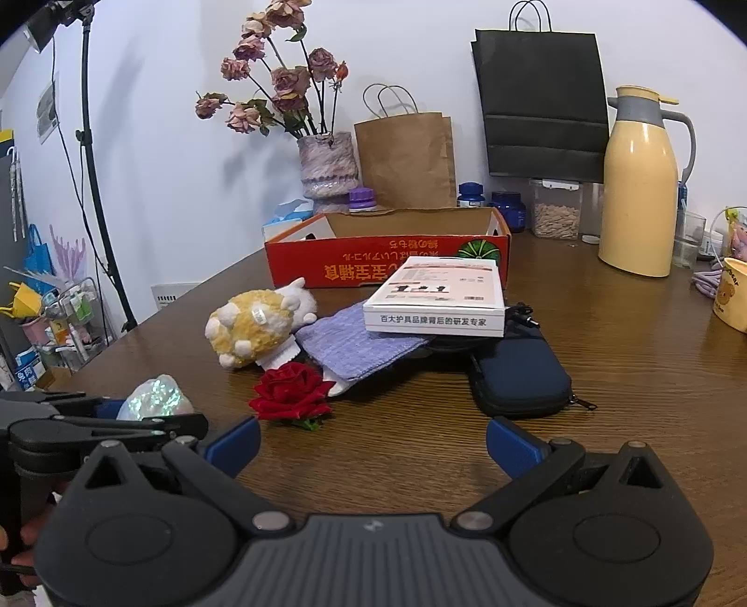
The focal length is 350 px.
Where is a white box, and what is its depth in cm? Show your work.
Position in the image: (432, 293)
Edges: (375, 293), (502, 298)
Span in pixels = sqrt((502 - 375)**2 + (298 - 293)**2) = 127 px
Actual span ~ 9.3 cm
Depth = focal length * actual span / span in pixels = 350 * 9.3 / 127 = 25.6 cm
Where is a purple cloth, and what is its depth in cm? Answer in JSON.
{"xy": [338, 342], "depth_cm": 26.7}
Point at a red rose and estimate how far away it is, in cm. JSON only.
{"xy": [292, 391], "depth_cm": 23.1}
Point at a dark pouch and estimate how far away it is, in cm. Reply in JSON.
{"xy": [517, 378], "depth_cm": 22.1}
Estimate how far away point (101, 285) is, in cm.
133.7
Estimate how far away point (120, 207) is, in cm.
106.0
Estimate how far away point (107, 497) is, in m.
0.049
